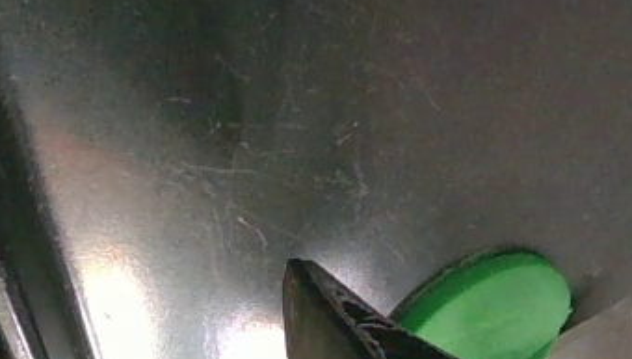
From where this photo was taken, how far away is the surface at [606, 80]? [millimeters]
216 mm

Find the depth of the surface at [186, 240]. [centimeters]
16.5 cm

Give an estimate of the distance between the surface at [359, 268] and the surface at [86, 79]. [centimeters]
9.4 cm

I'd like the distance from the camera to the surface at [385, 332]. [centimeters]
10.9 cm

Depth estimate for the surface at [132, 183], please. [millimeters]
149 mm

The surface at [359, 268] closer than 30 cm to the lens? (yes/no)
Yes

